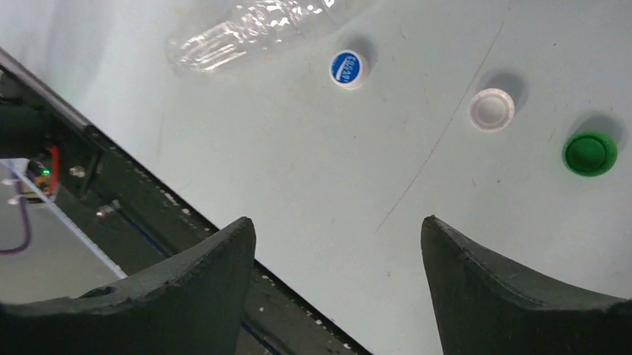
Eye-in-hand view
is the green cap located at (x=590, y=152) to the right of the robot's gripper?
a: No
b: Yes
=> b
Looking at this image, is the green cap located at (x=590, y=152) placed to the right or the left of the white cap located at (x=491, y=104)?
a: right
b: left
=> a
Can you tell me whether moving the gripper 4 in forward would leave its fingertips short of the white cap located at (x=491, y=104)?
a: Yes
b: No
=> a
